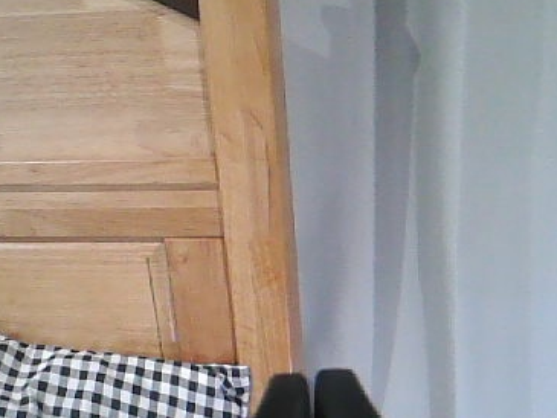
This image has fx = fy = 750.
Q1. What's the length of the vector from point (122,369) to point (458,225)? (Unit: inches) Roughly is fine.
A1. approximately 15 in

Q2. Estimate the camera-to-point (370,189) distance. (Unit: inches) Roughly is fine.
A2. approximately 33 in

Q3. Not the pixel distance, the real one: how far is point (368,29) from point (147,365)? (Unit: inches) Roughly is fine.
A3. approximately 16 in

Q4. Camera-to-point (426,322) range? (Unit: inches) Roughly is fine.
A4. approximately 32 in

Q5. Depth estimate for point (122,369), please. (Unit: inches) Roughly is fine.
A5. approximately 31 in

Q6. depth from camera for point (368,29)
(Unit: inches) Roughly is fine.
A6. approximately 31 in

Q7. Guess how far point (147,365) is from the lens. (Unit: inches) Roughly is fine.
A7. approximately 31 in

